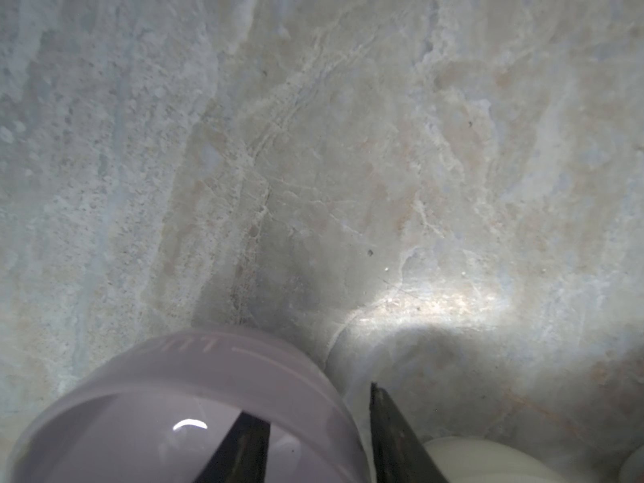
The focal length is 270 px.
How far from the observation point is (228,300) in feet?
0.43

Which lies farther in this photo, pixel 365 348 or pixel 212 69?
pixel 365 348

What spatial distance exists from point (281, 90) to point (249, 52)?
0.055 ft

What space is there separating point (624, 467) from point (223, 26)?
0.910ft

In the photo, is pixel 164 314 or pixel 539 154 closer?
pixel 539 154

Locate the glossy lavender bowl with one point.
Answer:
(192,397)

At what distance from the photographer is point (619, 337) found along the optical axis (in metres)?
0.13

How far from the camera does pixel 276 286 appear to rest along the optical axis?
12.8cm

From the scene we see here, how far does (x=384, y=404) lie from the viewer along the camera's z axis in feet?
0.27

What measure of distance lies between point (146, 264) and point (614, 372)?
234 mm

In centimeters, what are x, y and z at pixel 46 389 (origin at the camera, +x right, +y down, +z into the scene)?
(-15.4, 7.7, 14.8)

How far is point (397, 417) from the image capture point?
77 mm

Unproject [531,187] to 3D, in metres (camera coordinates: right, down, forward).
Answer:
(0.087, -0.021, 0.112)

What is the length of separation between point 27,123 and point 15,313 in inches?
3.56

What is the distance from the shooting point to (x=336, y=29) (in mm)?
100

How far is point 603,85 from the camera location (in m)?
0.10

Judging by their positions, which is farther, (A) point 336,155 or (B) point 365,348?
(B) point 365,348

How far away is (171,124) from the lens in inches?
4.35
